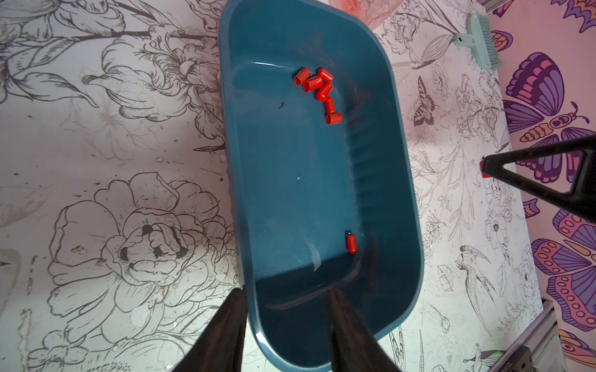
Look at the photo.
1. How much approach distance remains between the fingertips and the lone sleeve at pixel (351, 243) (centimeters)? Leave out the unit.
10.8
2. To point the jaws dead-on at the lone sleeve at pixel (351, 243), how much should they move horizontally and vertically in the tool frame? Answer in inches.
right by 2.7 and down by 2.6
